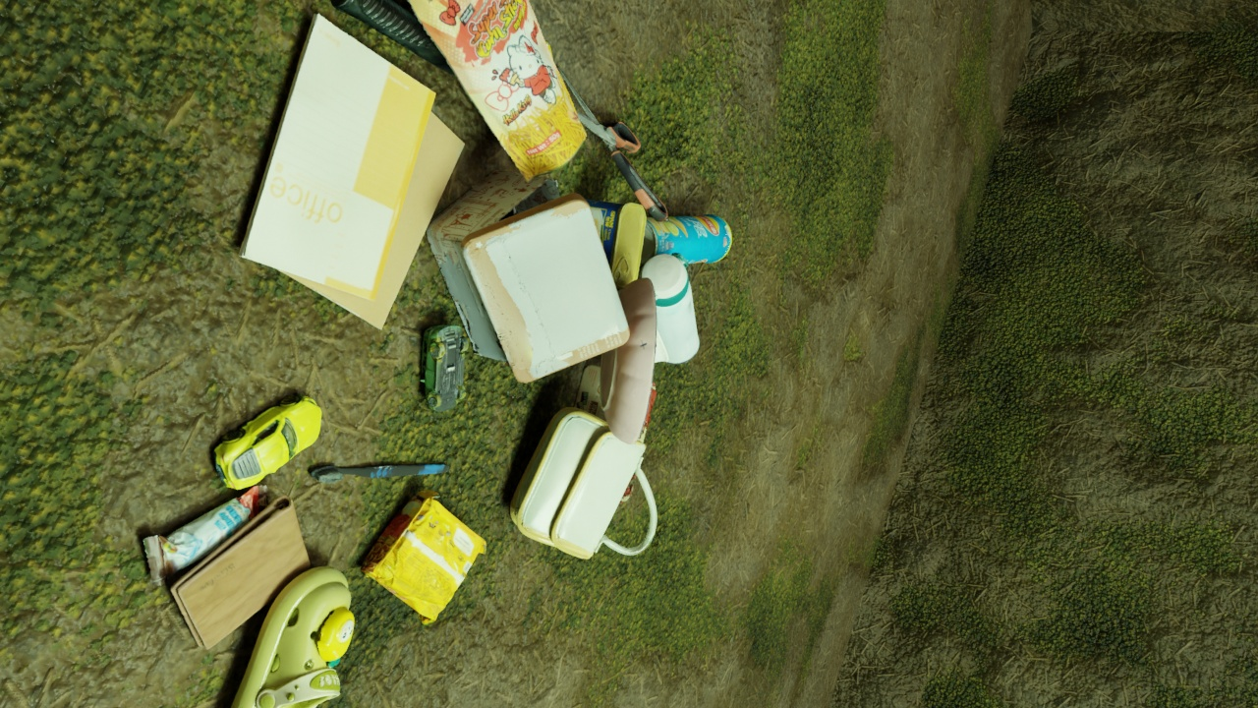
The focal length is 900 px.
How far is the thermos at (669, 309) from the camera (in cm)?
121.0
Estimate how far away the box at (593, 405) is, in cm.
118.3
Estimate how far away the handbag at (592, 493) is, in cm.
109.7
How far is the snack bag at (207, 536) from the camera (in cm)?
74.0
